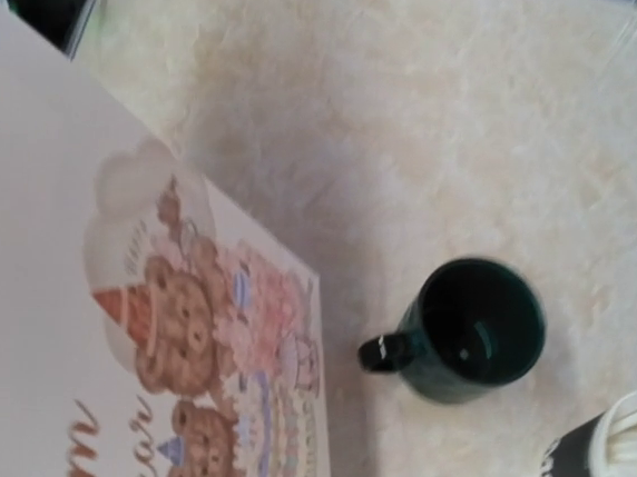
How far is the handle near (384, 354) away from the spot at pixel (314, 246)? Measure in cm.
13.5
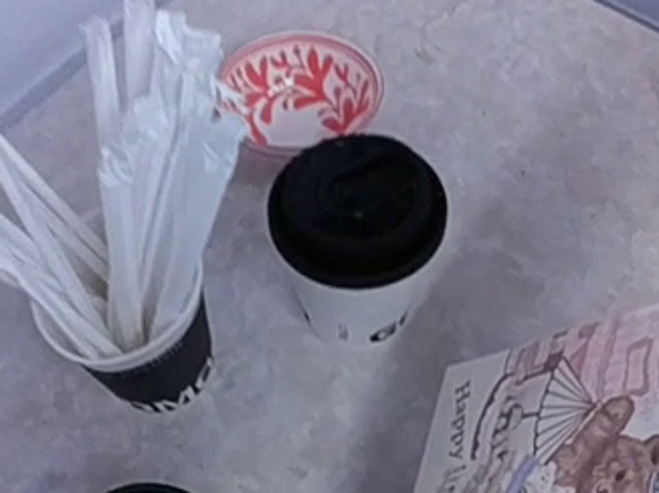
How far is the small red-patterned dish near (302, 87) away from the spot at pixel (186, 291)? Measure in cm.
24.9
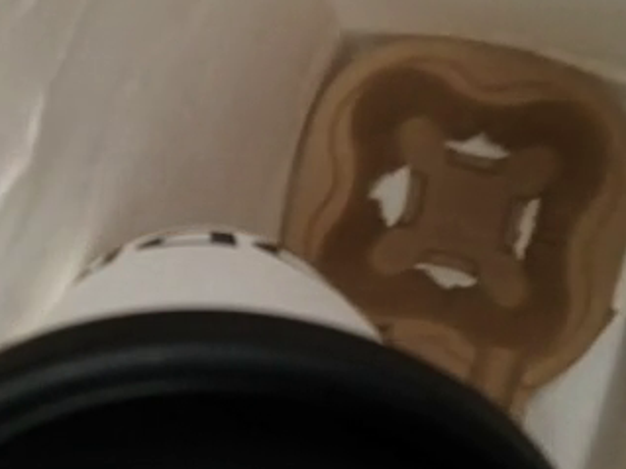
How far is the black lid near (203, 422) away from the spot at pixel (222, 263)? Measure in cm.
6.2
